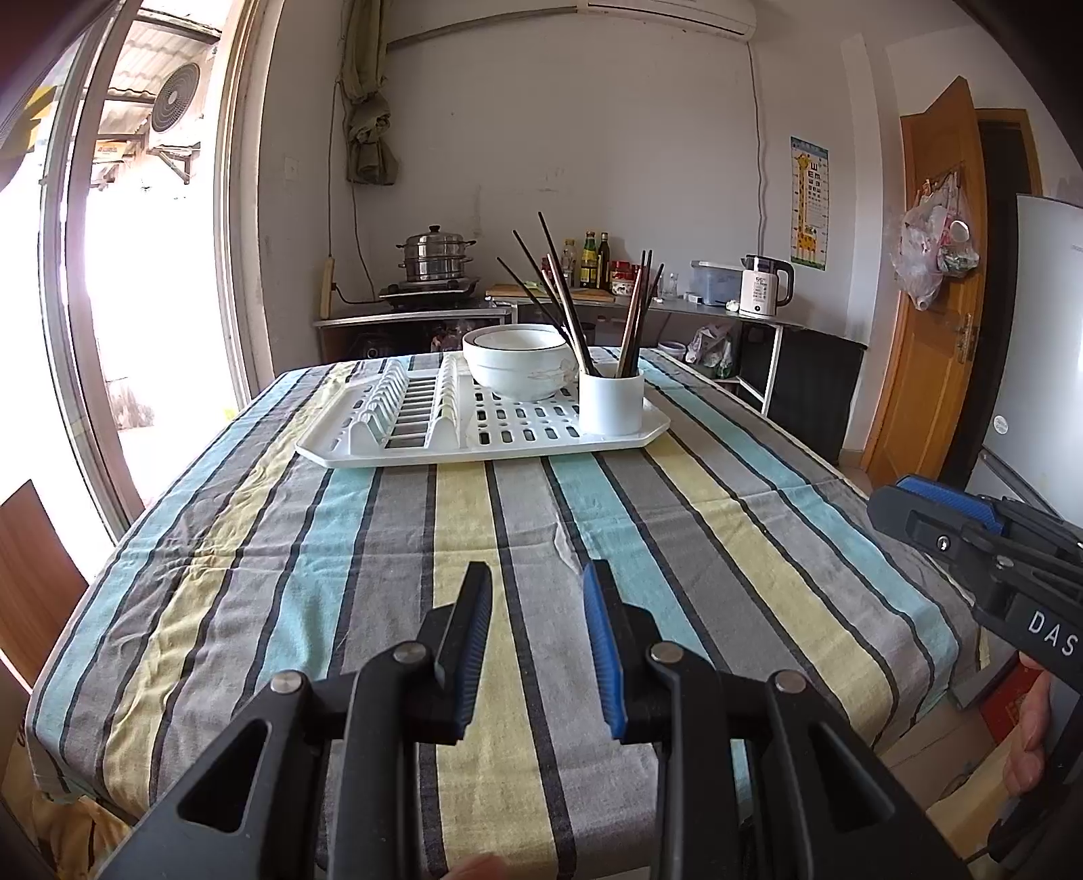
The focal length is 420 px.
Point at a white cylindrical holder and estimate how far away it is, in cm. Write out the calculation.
Position in the image: (610, 405)
Edges: (579, 399), (643, 399)
Apparent span = 643 − 579 = 64 px
Actual span ≈ 6.4 cm
Distance = focal length × actual span / apparent span = 420 × 6.4 / 64 = 42.0 cm
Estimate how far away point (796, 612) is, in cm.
21.7
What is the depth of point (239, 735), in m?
0.047
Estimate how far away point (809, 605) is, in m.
0.221
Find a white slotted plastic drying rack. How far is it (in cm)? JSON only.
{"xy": [396, 417], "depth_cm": 46.1}
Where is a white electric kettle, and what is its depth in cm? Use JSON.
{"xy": [761, 300], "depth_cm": 126.3}
